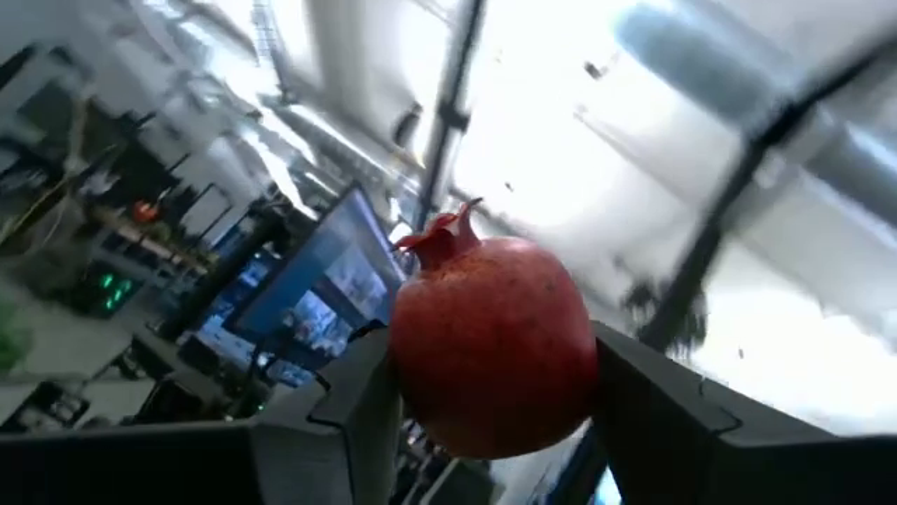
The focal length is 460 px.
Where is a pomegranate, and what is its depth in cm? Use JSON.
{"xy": [489, 345], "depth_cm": 8.1}
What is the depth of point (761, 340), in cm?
283.2
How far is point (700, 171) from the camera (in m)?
2.24
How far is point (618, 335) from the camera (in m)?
0.10
